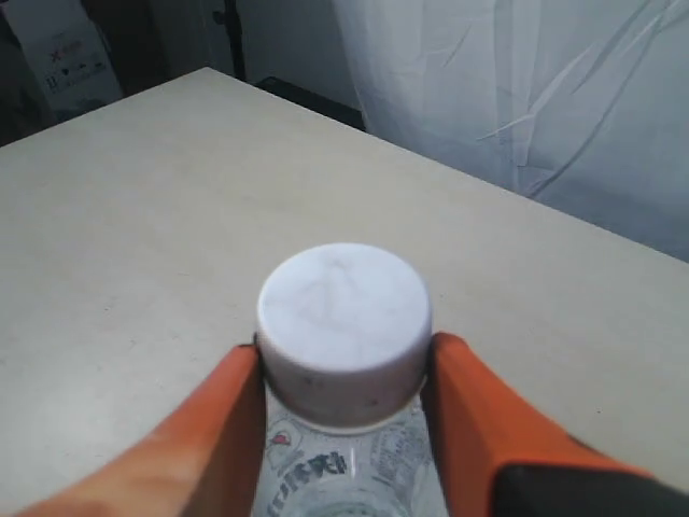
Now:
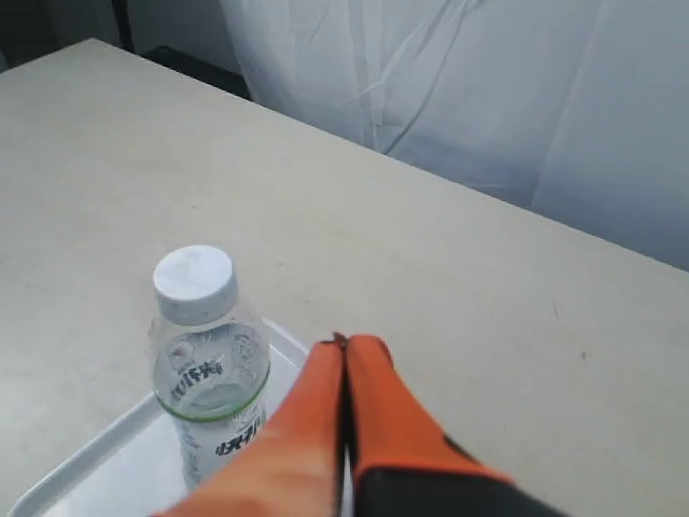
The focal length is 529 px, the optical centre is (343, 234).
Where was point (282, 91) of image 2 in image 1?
[404, 124]
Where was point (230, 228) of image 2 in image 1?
hidden
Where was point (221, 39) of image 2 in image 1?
[334, 68]
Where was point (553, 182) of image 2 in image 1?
out of view
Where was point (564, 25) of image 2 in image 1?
out of view
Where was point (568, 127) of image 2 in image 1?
out of view
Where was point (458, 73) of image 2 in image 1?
[638, 107]
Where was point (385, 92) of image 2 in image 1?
[534, 127]
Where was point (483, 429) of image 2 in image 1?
out of view
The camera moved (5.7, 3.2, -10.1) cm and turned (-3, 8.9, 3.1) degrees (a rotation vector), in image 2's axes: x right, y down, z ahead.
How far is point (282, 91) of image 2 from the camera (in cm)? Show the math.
In image 1: (404, 124)
Lens distortion: small
Without the rotation = (404, 124) rotated by (3, -8.9, -3.1) degrees = (315, 94)
Parallax in x = 315 - 282 = 33 px
Pixels from centre = 315 - 343 = -28 px
Depth = (focal length × move right - pixels from centre × move ahead) / parallax = (529 × 5.7 - (-28) × (-10.1)) / 33 = (3015.3 - 282.8) / 33 = 2732.5 / 33 = 82.8 cm
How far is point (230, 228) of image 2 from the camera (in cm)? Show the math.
In image 1: hidden, so can't triangulate
Depth by eye ≈ 63.1 cm
